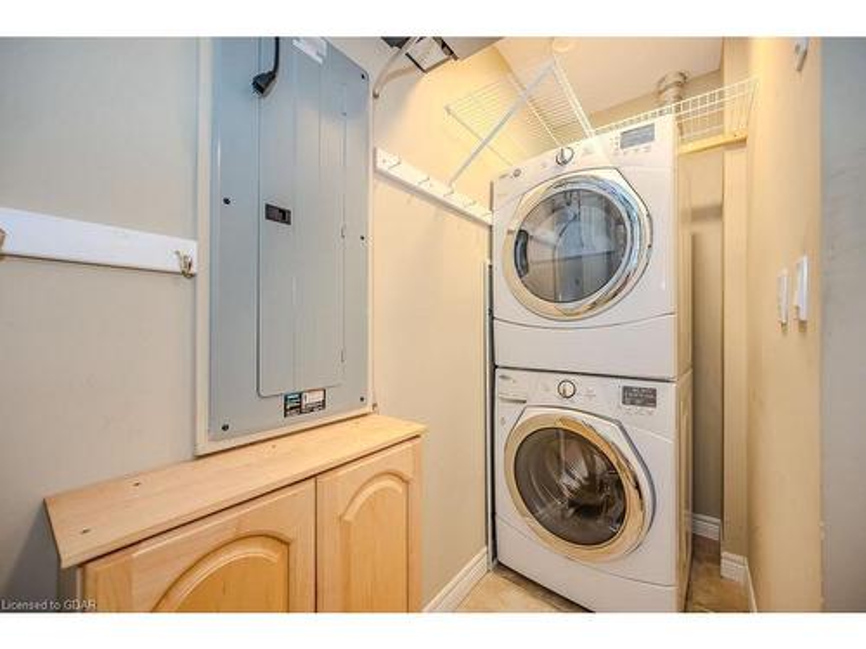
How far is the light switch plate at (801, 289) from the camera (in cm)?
67.4
